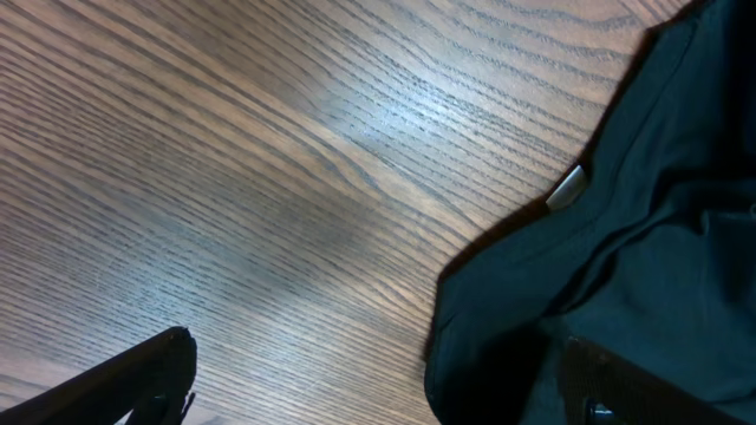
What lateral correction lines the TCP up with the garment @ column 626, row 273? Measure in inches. right: 5.7
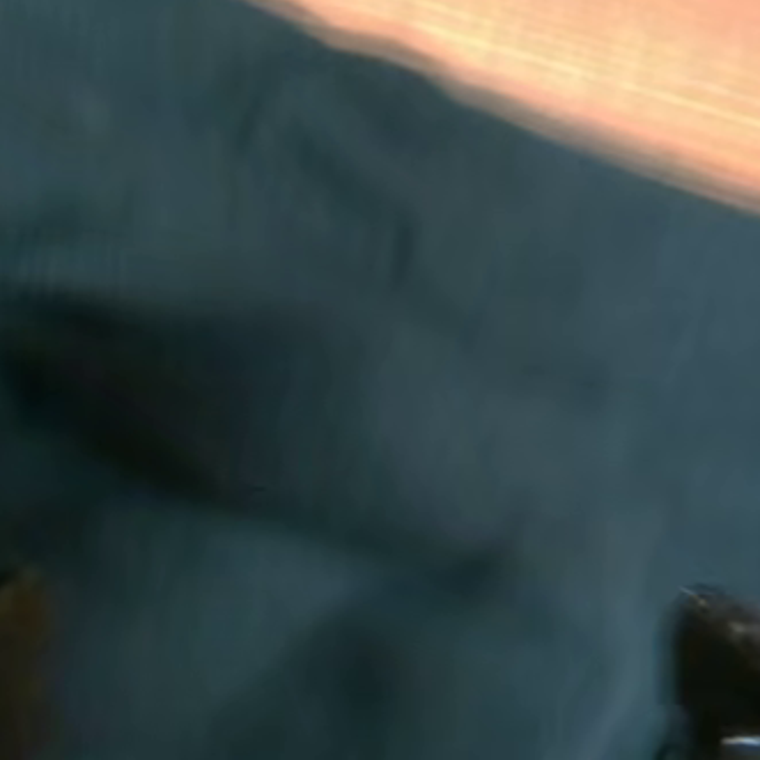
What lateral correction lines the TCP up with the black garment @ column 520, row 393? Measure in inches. right: 1.6
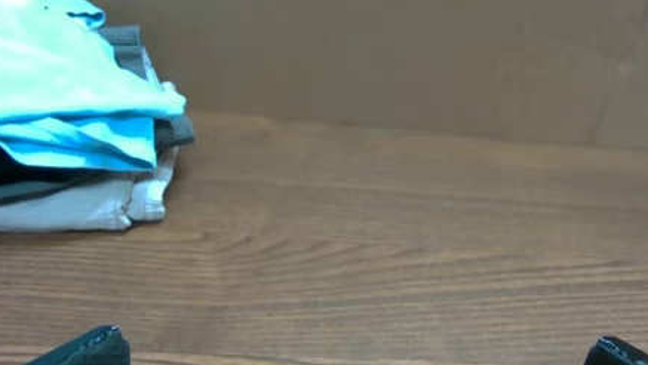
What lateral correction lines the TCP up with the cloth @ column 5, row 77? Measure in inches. left: 9.4
